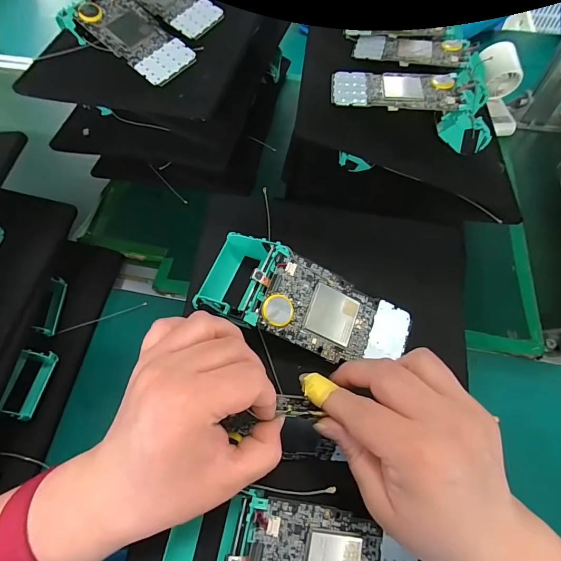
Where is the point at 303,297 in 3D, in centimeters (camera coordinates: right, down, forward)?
(1.9, 1.3, 29.1)

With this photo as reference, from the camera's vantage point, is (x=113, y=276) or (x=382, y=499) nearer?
(x=382, y=499)

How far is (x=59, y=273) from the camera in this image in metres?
0.447

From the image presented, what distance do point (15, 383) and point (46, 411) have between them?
1.89 inches

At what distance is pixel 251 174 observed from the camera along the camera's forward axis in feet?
1.830

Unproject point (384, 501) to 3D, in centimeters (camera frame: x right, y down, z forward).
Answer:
(5.6, 11.8, 19.6)

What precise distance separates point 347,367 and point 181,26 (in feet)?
1.467

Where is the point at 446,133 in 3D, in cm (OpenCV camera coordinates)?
(17.8, -15.7, 38.9)

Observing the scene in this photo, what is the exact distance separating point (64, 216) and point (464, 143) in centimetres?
45.3

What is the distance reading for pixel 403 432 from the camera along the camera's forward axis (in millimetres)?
187

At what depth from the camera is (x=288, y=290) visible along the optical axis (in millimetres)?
288

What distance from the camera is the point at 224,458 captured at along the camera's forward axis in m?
0.196

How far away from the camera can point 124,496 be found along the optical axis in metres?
0.180

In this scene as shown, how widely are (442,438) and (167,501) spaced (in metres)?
0.142

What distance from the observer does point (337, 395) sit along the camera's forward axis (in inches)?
8.48

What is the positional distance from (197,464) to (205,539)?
106mm

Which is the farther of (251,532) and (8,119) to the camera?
(8,119)

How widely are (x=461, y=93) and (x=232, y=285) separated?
0.310m

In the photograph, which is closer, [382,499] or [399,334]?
[382,499]

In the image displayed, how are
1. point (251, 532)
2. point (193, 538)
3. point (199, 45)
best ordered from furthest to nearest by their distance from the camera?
point (199, 45) > point (193, 538) > point (251, 532)

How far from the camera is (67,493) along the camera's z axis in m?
0.195

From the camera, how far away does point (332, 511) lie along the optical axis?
0.797ft

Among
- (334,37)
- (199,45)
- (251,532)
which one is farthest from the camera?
(334,37)
